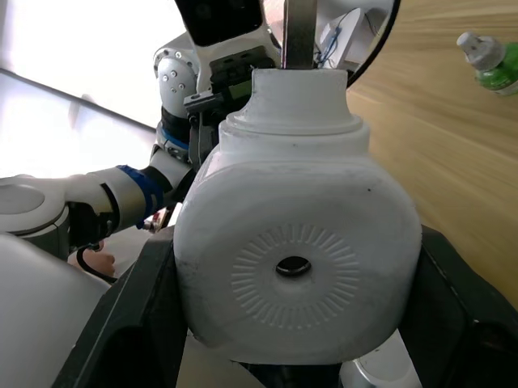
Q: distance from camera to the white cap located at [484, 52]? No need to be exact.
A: ~0.28 meters
